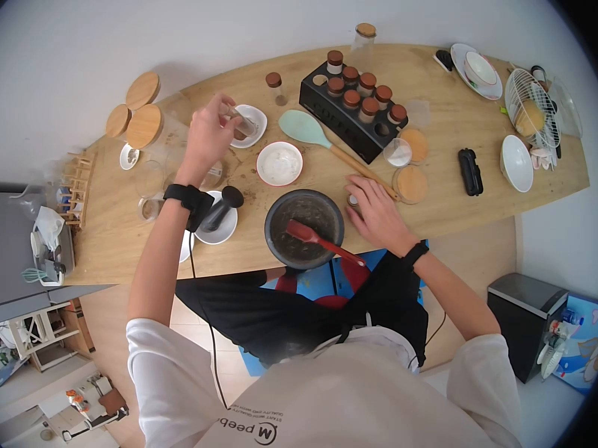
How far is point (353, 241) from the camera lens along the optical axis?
453 millimetres

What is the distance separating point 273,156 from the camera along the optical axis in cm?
46.3

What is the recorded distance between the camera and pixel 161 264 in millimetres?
261

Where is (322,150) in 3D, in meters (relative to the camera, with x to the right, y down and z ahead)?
(0.051, -0.155, 0.465)

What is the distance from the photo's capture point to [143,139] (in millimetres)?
344

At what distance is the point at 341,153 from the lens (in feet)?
1.489

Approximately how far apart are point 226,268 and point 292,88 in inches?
17.45

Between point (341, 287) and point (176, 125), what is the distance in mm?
896

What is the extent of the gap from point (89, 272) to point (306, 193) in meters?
0.794

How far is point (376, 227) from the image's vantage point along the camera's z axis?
0.414m

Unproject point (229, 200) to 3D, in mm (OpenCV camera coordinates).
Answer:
(-130, -46, 419)

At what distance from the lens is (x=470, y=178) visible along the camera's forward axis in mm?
429

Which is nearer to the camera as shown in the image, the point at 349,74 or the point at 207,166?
the point at 207,166

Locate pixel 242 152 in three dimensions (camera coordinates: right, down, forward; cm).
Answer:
(-12.5, -16.1, 48.6)

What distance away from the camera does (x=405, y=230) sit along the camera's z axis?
0.425 m

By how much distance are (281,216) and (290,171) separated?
4.43 inches

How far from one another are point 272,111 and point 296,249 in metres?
0.314

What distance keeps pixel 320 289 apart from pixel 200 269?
2.152ft

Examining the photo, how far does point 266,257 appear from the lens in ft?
1.611
